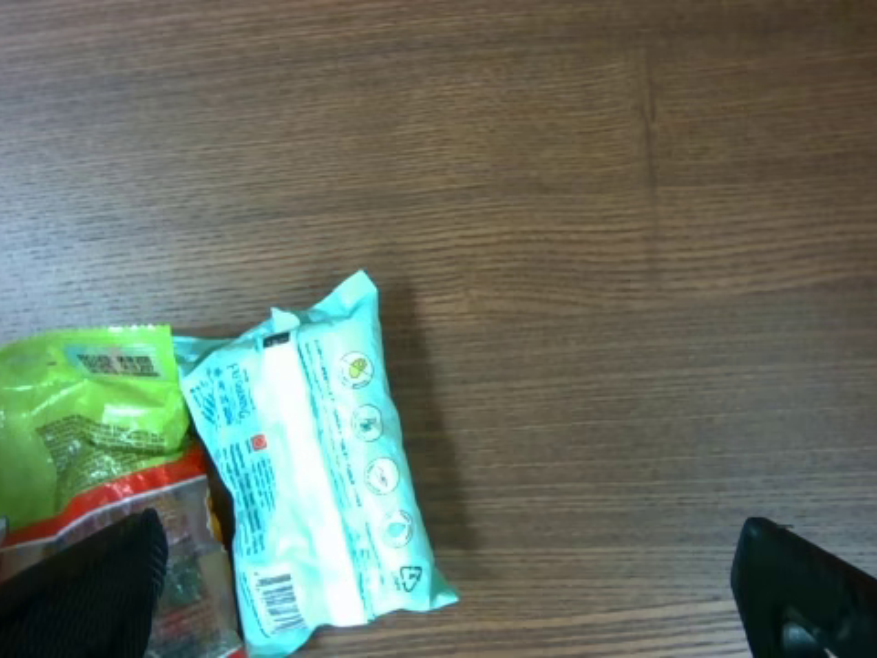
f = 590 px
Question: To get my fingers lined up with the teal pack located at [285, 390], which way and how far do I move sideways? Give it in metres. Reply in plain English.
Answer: My estimate is 0.058 m to the left.

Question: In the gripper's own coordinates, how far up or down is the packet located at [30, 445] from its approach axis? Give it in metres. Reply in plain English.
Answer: Go 0.064 m down.

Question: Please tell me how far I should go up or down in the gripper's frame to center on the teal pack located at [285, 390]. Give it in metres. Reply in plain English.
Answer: It's 0.035 m down.

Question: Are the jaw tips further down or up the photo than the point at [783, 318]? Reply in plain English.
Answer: The jaw tips are further down in the photo.

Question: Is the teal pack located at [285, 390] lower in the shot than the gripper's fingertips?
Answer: No.

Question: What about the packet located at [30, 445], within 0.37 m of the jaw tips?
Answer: yes

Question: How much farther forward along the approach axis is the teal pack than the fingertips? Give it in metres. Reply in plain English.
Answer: 0.107 m along the approach axis.

